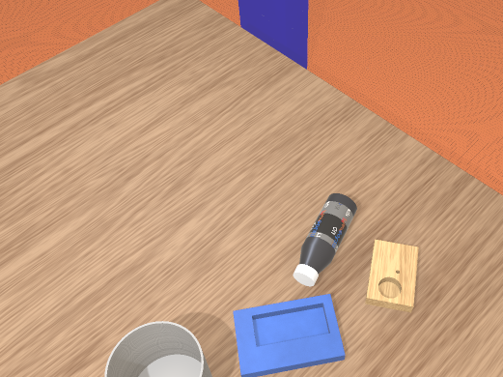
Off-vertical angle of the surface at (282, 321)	90 degrees
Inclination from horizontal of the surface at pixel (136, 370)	88 degrees
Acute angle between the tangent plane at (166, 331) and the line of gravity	0 degrees
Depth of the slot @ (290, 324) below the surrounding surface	1.3 cm
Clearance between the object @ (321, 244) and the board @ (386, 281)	3.9 cm
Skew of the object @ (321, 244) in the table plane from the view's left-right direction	62 degrees
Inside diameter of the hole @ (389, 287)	2.9 cm
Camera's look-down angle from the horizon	53 degrees
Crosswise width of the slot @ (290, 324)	4.0 cm
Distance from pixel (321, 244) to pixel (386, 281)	9.9 cm
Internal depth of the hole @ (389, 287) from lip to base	1.3 cm
